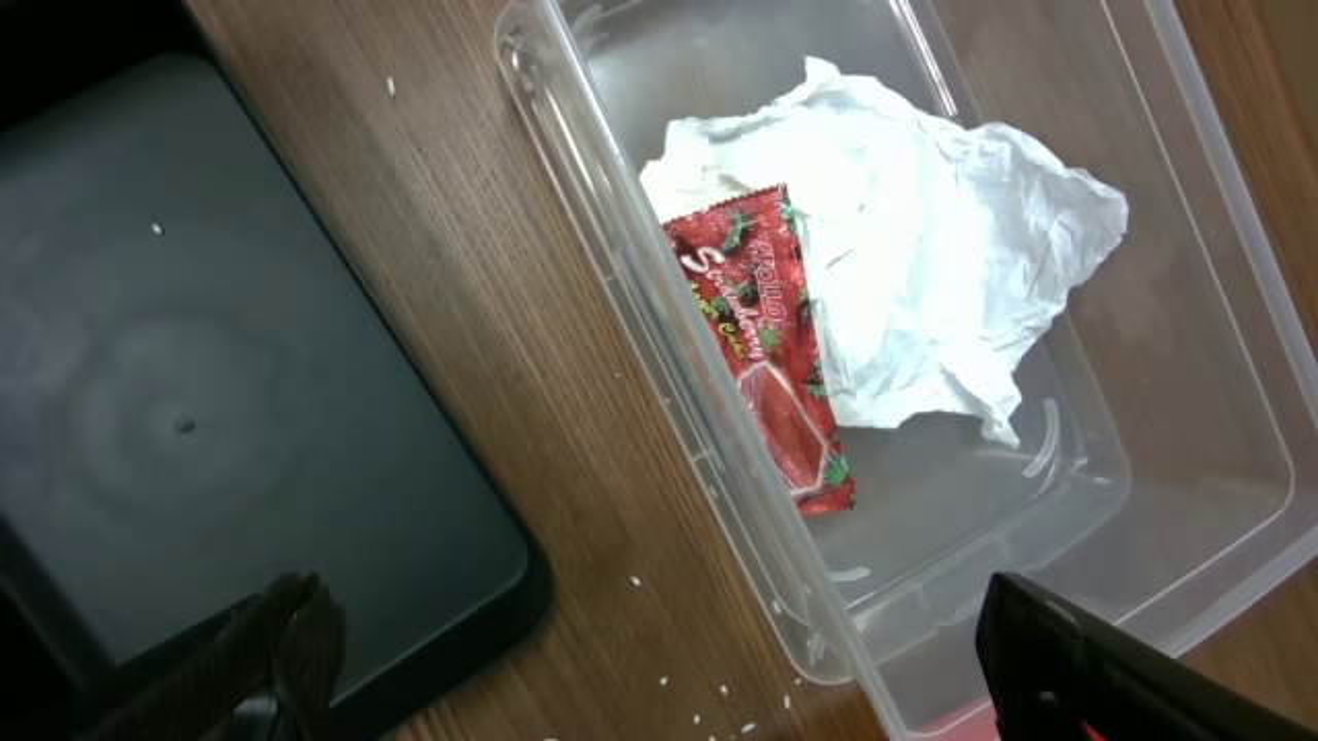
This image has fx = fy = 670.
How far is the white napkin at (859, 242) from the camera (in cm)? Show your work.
Actual size ≈ 18.3 cm
Opposite edges: (666, 146), (1040, 332)
Size in pixels = √((1040 − 666)² + (332 − 146)²) = 418 px
Distance from the camera = focal length × actual size / size in pixels = 670 × 18.3 / 418 = 29.3 cm
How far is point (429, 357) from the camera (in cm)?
27.7
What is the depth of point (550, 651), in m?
0.28
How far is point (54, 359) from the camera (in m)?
0.25
